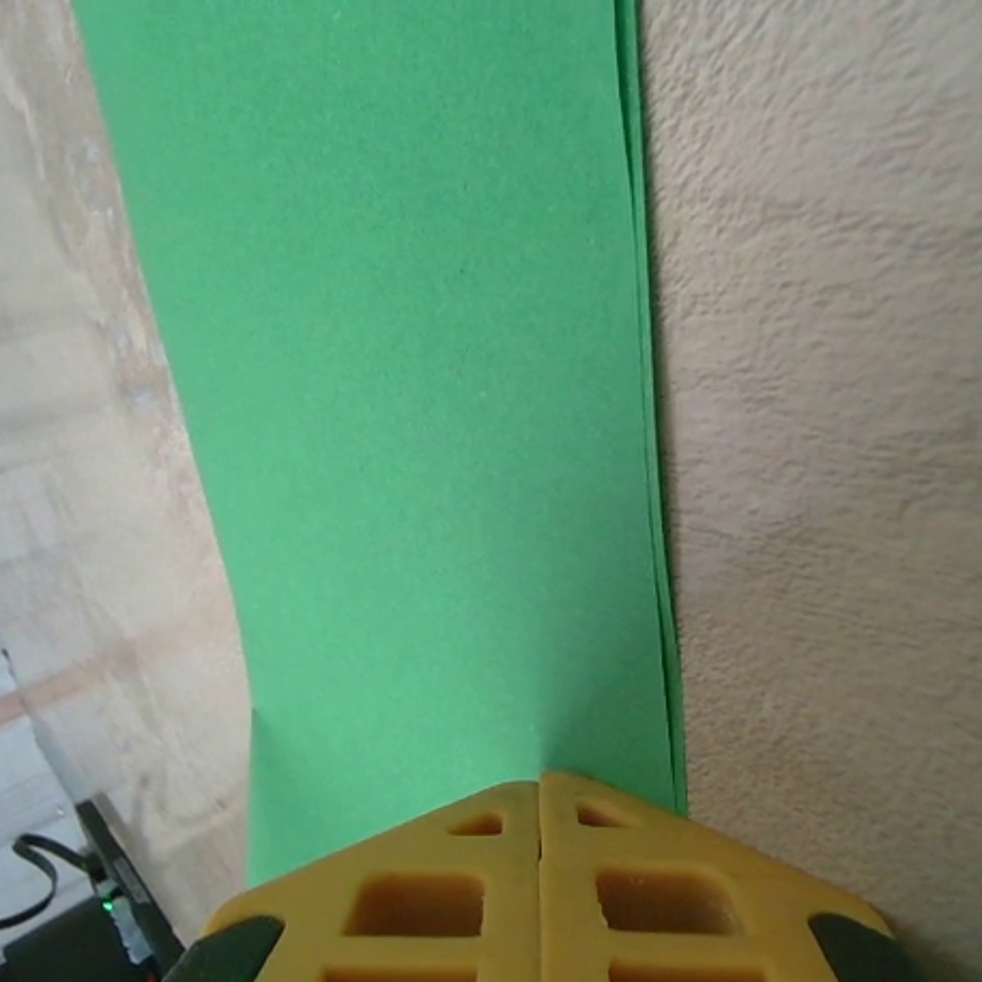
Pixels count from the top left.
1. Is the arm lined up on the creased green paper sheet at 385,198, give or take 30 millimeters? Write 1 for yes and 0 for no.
0
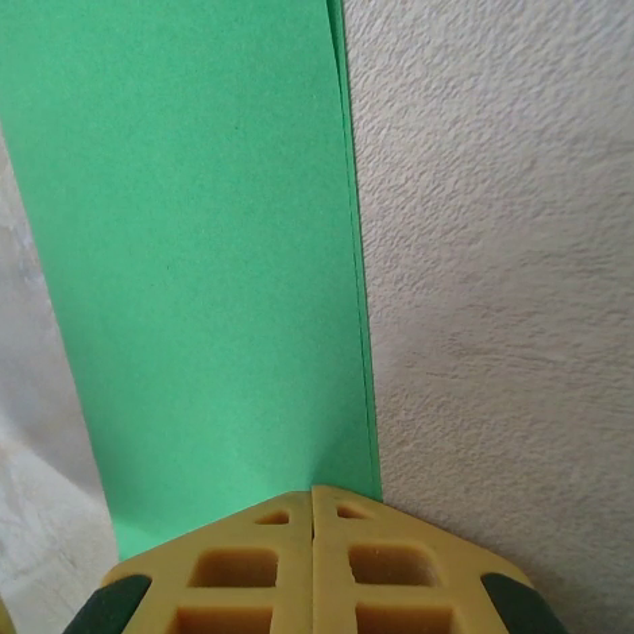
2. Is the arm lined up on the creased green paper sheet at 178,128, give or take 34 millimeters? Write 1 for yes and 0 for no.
0
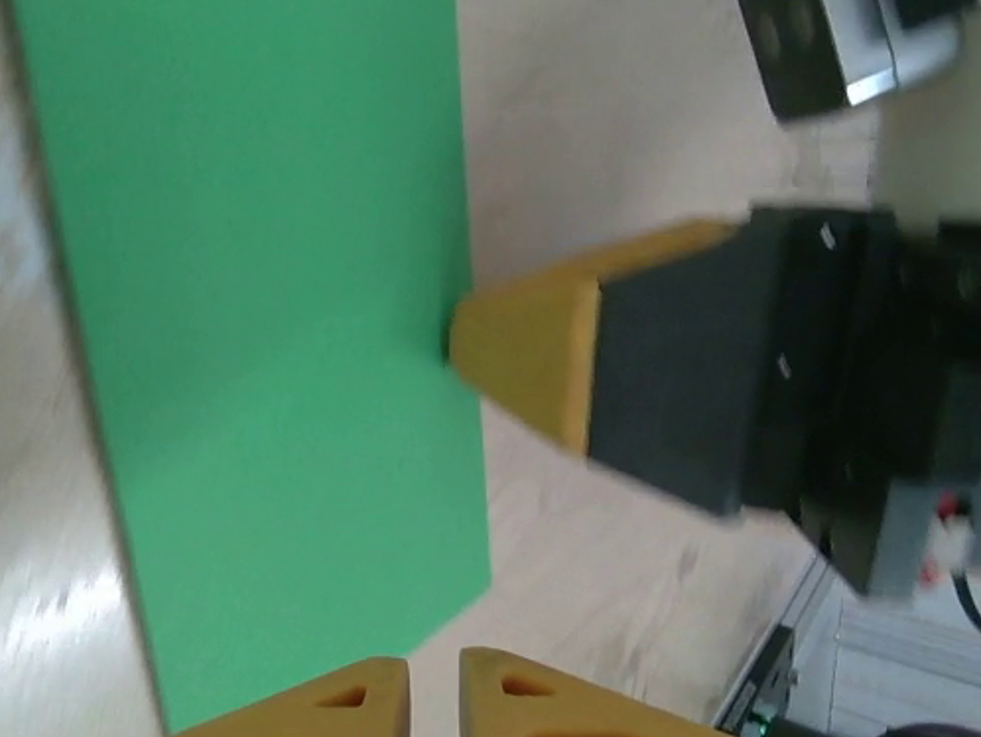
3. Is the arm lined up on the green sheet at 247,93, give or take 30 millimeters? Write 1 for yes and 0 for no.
0
